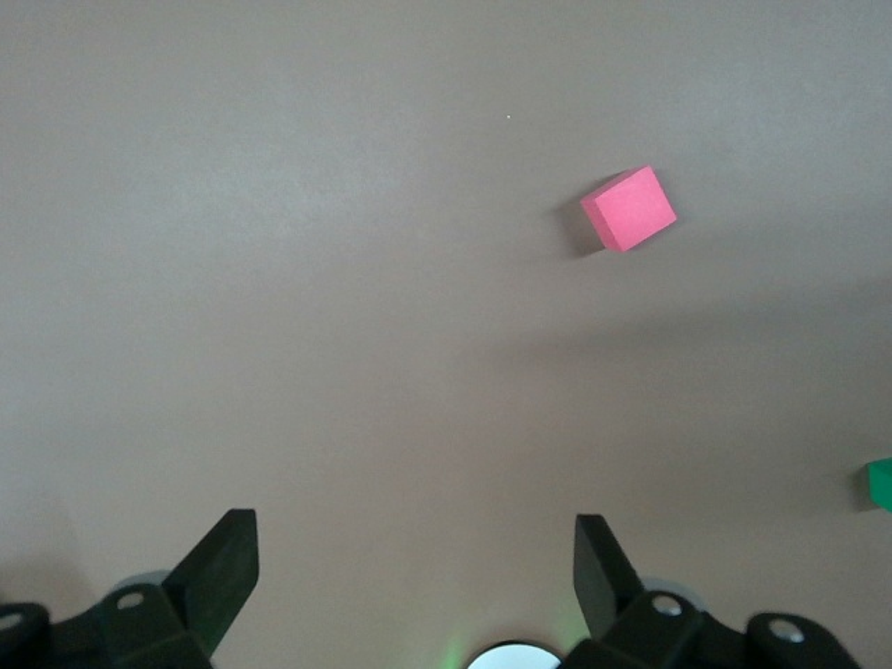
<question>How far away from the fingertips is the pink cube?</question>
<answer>43.1cm</answer>
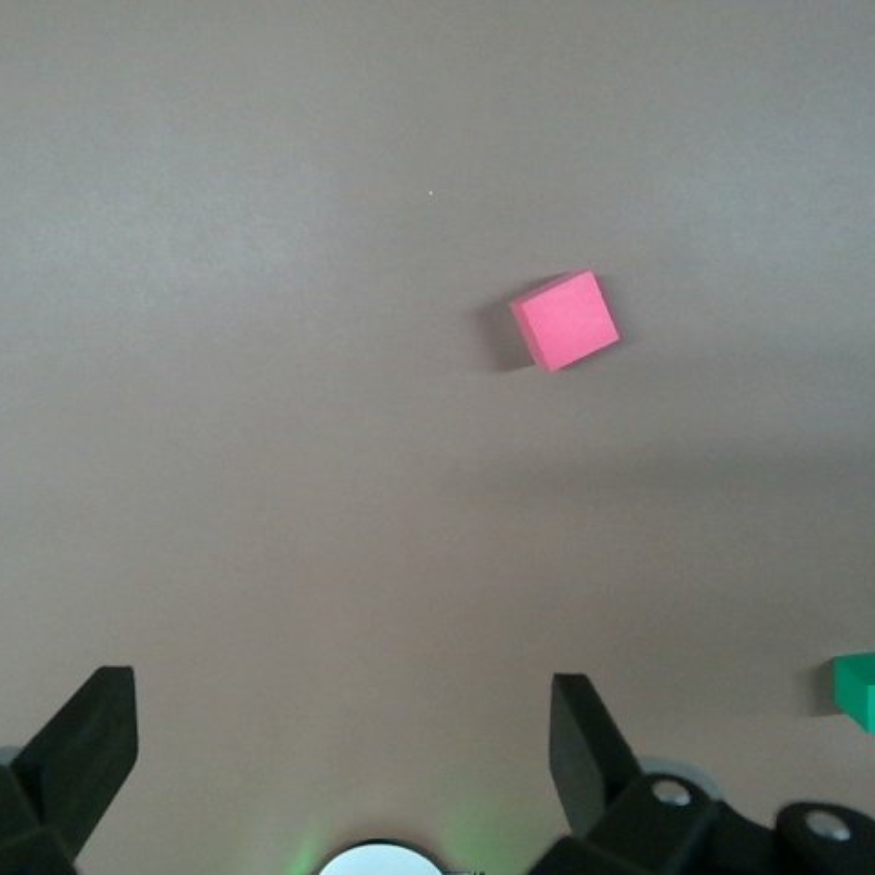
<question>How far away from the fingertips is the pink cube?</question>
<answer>44.1cm</answer>
